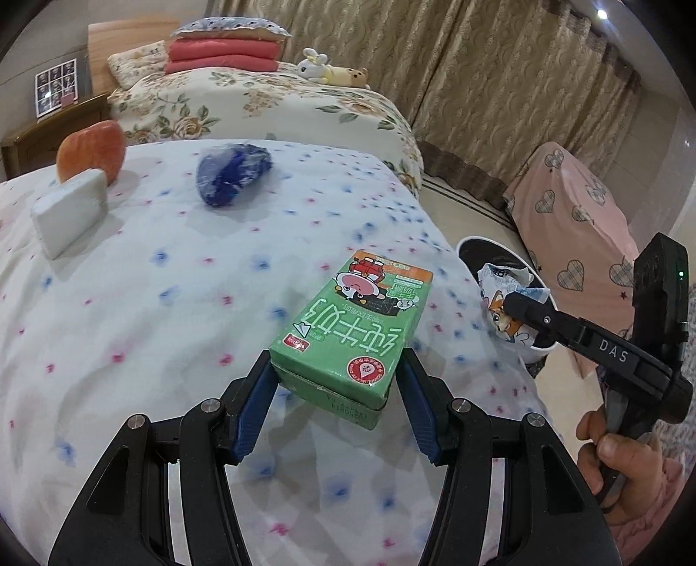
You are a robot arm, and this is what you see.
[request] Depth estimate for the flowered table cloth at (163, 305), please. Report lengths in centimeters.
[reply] 14.5
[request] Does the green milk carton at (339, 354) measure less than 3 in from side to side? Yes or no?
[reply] Yes
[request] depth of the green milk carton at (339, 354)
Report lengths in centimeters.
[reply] 9.8
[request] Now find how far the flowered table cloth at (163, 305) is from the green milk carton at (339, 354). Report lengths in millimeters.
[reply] 121
